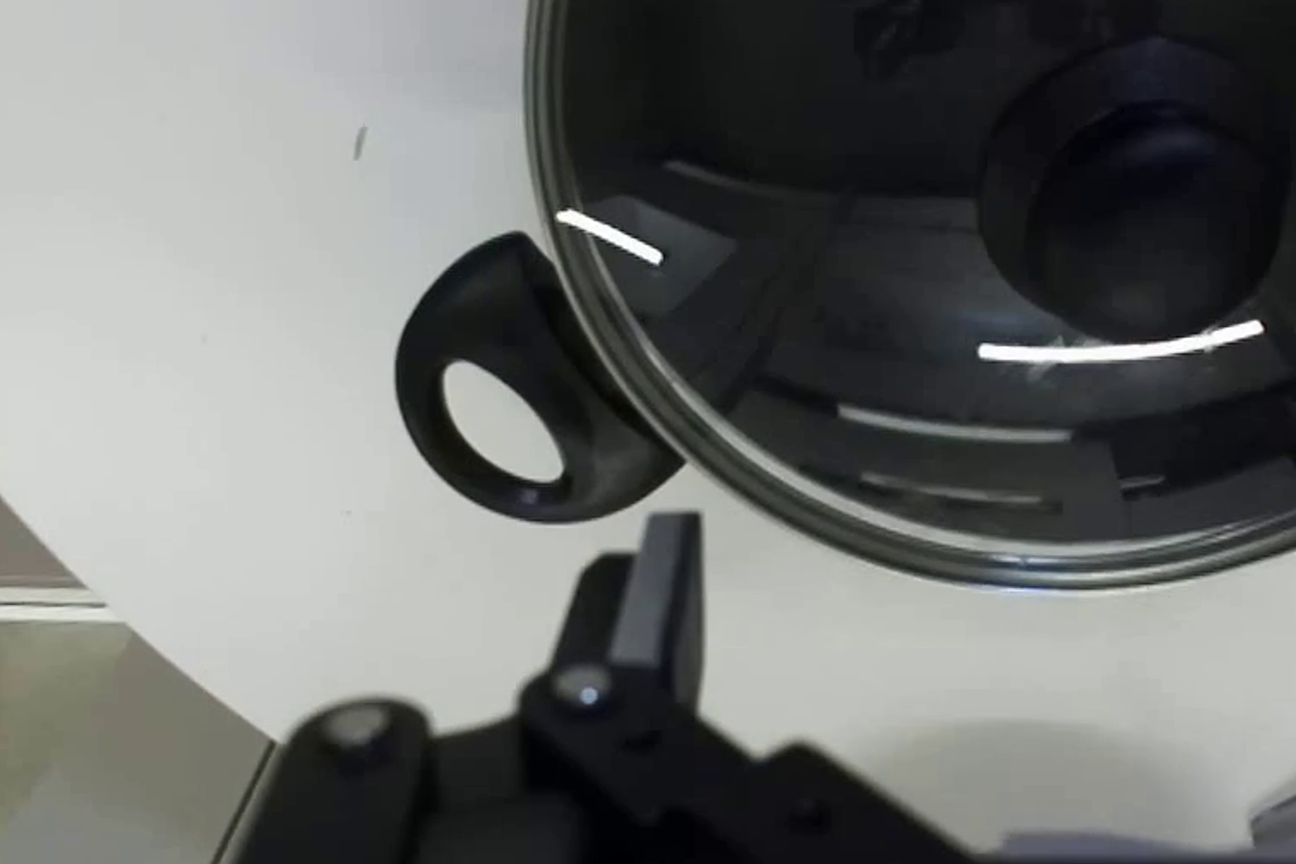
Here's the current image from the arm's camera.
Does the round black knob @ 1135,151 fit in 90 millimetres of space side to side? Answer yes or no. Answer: yes
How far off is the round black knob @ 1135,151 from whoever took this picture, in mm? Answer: Somewhere near 211 millimetres.
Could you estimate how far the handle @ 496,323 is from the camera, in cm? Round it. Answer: Somewhere near 32 centimetres.
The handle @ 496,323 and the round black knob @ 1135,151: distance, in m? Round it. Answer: About 0.17 metres.
